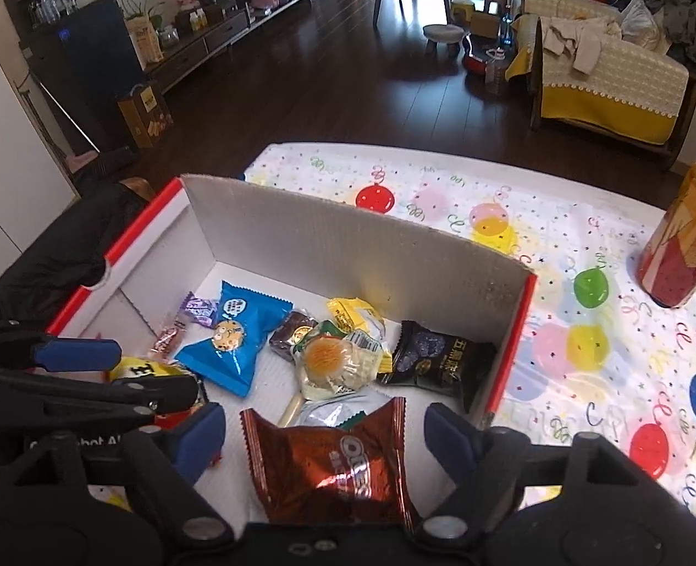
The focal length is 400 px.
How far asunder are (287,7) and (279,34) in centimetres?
55.8

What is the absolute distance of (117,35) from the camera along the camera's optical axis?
1.594 meters

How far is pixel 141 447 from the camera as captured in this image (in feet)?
0.252

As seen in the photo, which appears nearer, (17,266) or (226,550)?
(226,550)

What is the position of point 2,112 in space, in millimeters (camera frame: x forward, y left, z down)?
(1136, 1414, -756)

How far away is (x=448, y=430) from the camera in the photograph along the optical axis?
0.111 m

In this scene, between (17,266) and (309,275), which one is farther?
(17,266)

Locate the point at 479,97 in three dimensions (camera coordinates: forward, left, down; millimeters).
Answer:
(1999, -723, -1021)

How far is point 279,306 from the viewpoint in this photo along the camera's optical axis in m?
0.327

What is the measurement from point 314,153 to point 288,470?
39.3cm

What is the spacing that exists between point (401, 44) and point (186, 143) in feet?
5.498

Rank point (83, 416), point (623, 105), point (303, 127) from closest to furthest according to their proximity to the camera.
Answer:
point (83, 416)
point (623, 105)
point (303, 127)

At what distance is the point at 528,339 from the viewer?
12.43 inches

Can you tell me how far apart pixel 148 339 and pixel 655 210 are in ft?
1.908

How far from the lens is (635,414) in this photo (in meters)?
0.263

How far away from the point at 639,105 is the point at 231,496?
6.558 feet

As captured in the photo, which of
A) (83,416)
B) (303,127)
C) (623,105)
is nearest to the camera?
(83,416)

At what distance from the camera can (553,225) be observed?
0.389 meters

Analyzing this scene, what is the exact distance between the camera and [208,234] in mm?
362

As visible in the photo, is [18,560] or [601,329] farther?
[601,329]

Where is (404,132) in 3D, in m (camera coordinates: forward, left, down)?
(1.808, -0.268, -0.701)

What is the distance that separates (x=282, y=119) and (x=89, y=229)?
1.709 meters

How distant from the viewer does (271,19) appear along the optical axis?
3192 mm
